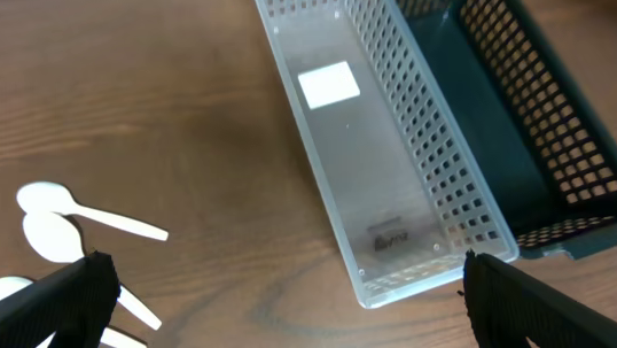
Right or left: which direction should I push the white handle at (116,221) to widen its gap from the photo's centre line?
Left
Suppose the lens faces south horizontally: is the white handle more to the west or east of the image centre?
East
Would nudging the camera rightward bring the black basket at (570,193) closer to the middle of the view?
Yes
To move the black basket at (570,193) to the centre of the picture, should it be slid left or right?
Left
